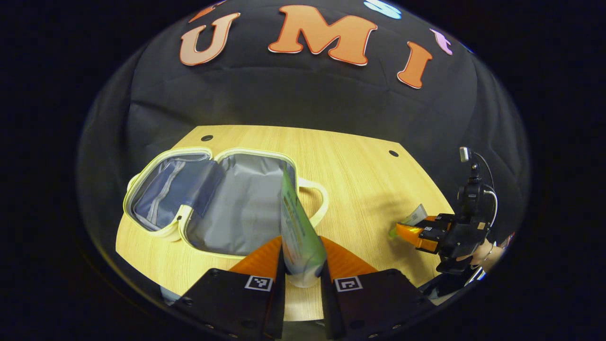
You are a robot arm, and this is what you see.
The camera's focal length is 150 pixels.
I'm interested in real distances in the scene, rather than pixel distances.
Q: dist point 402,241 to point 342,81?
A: 25.5 in.
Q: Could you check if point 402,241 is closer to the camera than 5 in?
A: No.
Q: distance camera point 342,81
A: 18.9 in.
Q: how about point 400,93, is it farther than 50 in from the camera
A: No.
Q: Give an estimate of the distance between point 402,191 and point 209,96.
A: 34.9 in.
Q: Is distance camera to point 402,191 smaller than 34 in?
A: Yes.
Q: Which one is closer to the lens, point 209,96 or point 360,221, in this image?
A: Point 360,221.
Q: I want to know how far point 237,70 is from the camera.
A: 16.7 in.
